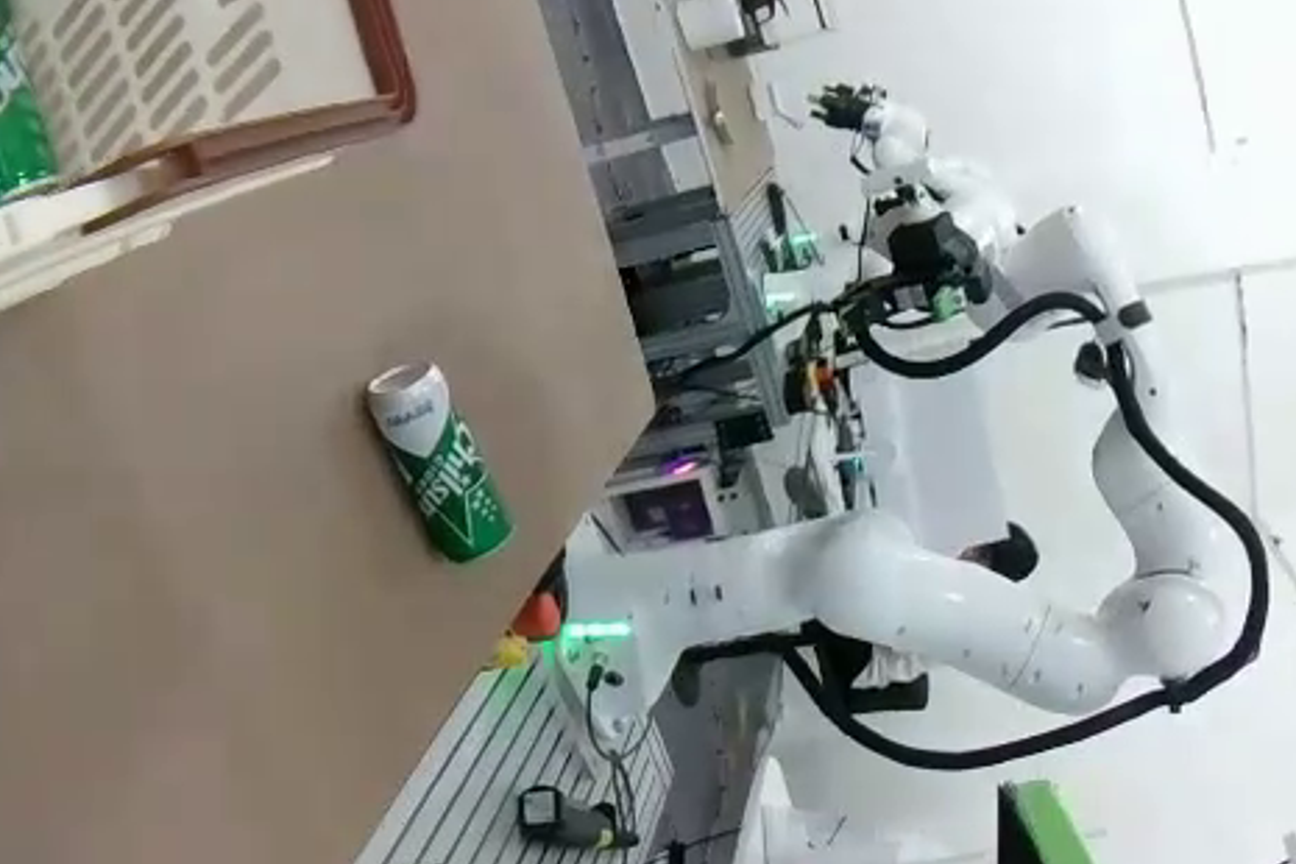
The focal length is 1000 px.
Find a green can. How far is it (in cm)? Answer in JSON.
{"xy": [441, 466], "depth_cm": 63.9}
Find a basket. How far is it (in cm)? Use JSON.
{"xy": [352, 18], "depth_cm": 29.3}
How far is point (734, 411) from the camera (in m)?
3.64
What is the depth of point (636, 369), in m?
1.19
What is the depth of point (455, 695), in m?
0.69
